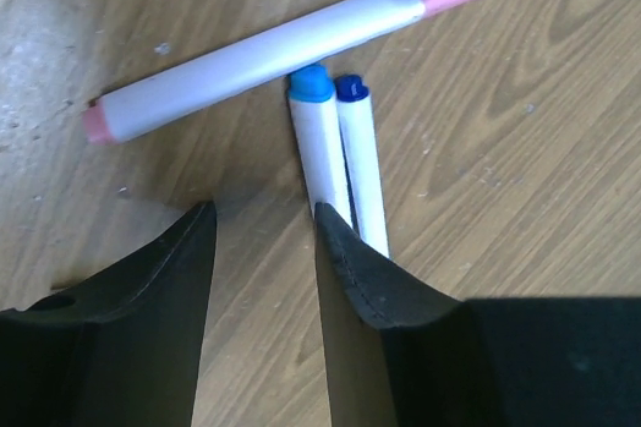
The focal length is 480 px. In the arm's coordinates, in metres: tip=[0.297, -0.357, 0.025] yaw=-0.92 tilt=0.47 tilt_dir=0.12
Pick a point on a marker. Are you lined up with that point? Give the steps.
Marker: pixel (356, 118)
Where the gripper would land: (259, 199)
Error right in the picture ≈ 0.028 m
Error up in the picture ≈ 0.030 m
Picture right, in the arm's axes = (cos(yaw), sin(yaw)) = (cos(-0.92), sin(-0.92)) = (0.606, -0.796)
Picture up, in the arm's axes = (-sin(yaw), cos(yaw)) = (0.796, 0.606)
Move = error right × picture right + error up × picture up = 0.028 × (0.606, -0.796) + 0.030 × (0.796, 0.606) = (0.041, -0.004) m
New position = tip + move = (0.297, -0.357) + (0.041, -0.004) = (0.338, -0.361) m
Distance to move = √(0.041² + (-0.004)²) = 0.041 m
Lined up (within 0.02 m)? 0.041 ≥ 0.02, so no
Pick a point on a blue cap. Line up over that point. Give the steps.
Blue cap: pixel (310, 83)
Where the gripper would land: (259, 199)
Error right in the picture ≈ 0.013 m
Error up in the picture ≈ 0.042 m
Picture right, in the arm's axes = (cos(yaw), sin(yaw)) = (cos(-0.92), sin(-0.92)) = (0.606, -0.796)
Picture up, in the arm's axes = (-sin(yaw), cos(yaw)) = (0.796, 0.606)
Move = error right × picture right + error up × picture up = 0.013 × (0.606, -0.796) + 0.042 × (0.796, 0.606) = (0.041, 0.015) m
New position = tip + move = (0.297, -0.357) + (0.041, 0.015) = (0.338, -0.342) m
Distance to move = √(0.041² + 0.015²) = 0.044 m
Lined up before the move (within 0.02 m)? 0.044 ≥ 0.02, so no
